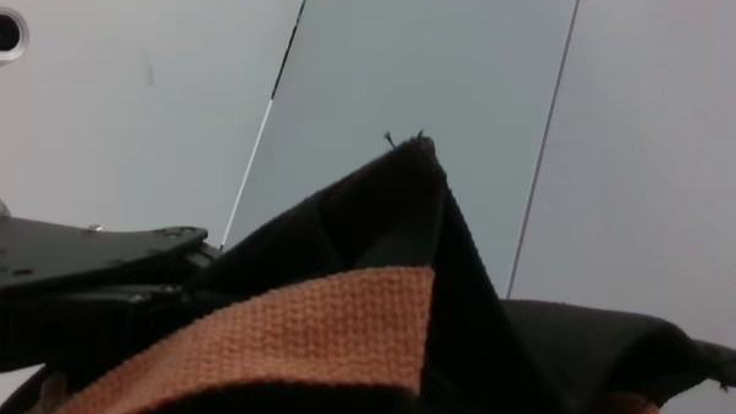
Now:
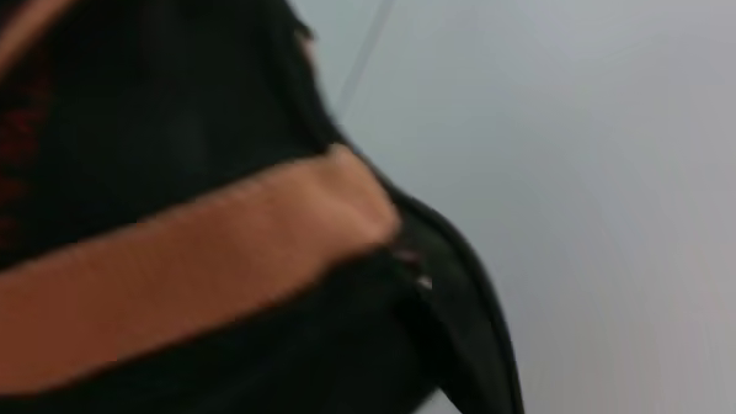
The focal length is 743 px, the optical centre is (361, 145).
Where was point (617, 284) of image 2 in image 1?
out of view
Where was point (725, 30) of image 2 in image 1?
out of view
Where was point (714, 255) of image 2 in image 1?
out of view
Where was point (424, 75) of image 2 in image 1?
[584, 288]
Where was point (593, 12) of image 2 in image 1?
out of view
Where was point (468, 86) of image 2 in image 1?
[637, 296]
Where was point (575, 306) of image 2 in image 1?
out of view
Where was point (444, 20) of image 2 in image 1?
[594, 226]
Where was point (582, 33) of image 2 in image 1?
out of view
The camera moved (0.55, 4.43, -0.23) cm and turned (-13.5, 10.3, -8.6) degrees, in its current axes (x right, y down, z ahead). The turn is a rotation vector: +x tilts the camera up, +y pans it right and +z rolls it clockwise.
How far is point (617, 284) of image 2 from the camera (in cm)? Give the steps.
Match in image 1: out of view, so can't triangulate
Estimated depth ≈ 50.3 cm
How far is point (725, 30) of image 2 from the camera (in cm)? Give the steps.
Match in image 1: out of view, so can't triangulate
Estimated depth ≈ 50.3 cm
